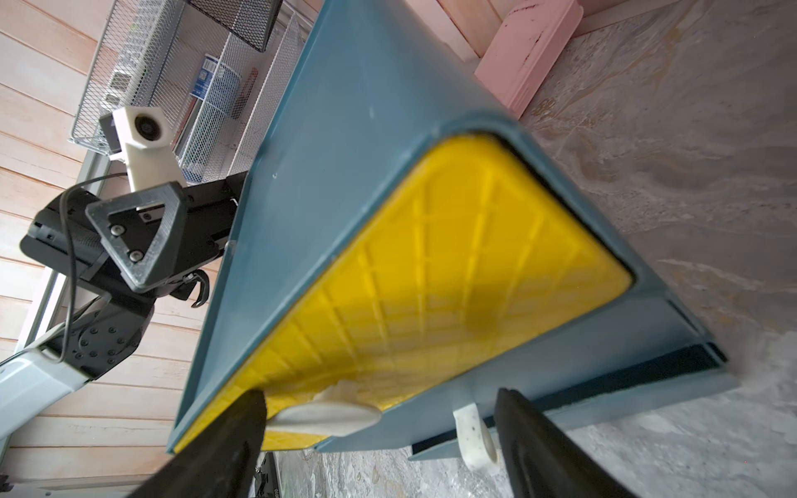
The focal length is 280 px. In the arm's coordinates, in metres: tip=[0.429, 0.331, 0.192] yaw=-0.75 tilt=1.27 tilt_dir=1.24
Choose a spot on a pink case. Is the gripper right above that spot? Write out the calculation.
Pink case: pixel (538, 26)
Going straight down, the gripper lands at: (384, 404)
Error right in the picture ≈ 0.088 m
Error up in the picture ≈ 0.336 m
Picture right, in the arm's axes = (cos(yaw), sin(yaw)) = (cos(-0.75), sin(-0.75)) = (0.732, -0.682)
Picture up, in the arm's axes = (-sin(yaw), cos(yaw)) = (0.682, 0.732)
Move = error right × picture right + error up × picture up = 0.088 × (0.732, -0.682) + 0.336 × (0.682, 0.732) = (0.294, 0.186) m
Goal = tip + move = (0.429, 0.331) + (0.294, 0.186) = (0.723, 0.517) m
Length of the move = √(0.294² + 0.186²) = 0.348 m
Lined up (within 0.02 m)? 0.348 ≥ 0.02, so no
